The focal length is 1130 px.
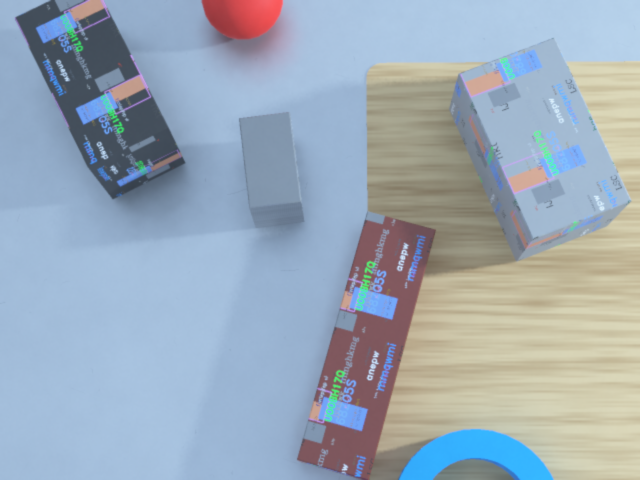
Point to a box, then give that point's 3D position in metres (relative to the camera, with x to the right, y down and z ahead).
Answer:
[100,93], at (-0.150, -0.100, 0.769)

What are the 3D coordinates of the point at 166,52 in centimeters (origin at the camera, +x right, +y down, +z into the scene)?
(-11.8, -14.4, 86.7)

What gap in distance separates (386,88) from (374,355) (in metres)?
0.212

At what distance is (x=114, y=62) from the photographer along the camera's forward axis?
774 millimetres

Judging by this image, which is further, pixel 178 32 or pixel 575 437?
pixel 178 32

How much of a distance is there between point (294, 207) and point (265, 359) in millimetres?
113

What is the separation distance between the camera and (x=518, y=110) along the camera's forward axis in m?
0.771

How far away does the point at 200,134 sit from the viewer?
0.851 metres

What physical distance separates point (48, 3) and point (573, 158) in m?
0.378

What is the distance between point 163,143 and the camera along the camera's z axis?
0.786m

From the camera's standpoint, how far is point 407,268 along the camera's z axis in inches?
30.89

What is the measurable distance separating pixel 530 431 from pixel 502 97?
23.6 centimetres

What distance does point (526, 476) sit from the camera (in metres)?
0.765

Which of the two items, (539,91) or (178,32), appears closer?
(539,91)

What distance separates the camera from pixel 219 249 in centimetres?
83.1

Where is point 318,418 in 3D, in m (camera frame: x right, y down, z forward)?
(-0.001, 0.121, 0.763)

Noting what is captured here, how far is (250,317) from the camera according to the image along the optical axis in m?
0.819
